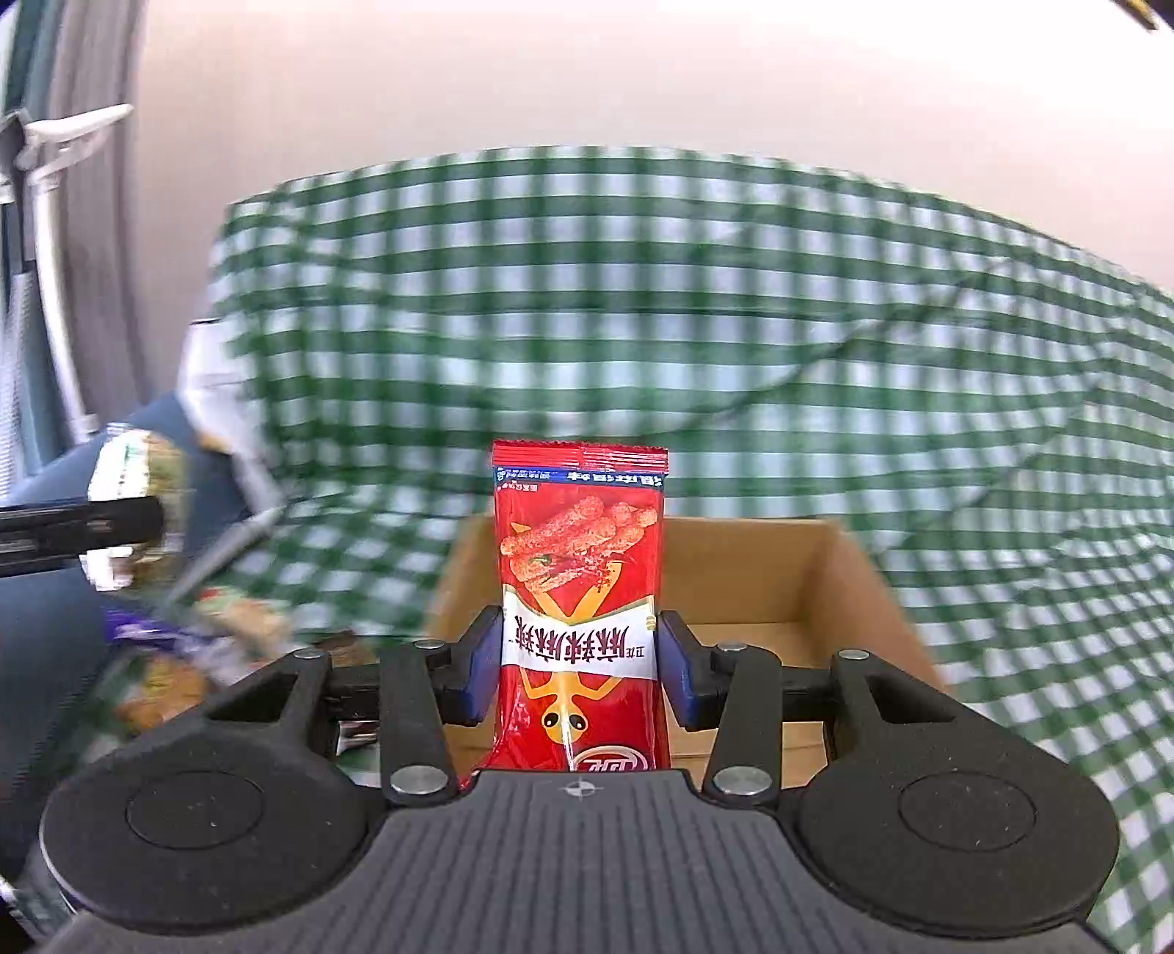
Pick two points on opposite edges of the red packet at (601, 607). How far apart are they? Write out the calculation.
Real size ≈ 4.3 cm
Opposite edges: (503, 604), (655, 609)
Size in pixels = sqrt((655 - 503)^2 + (609 - 604)^2) = 152 px
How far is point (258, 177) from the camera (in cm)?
68.0
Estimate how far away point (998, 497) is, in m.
0.575
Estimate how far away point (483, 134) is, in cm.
63.4
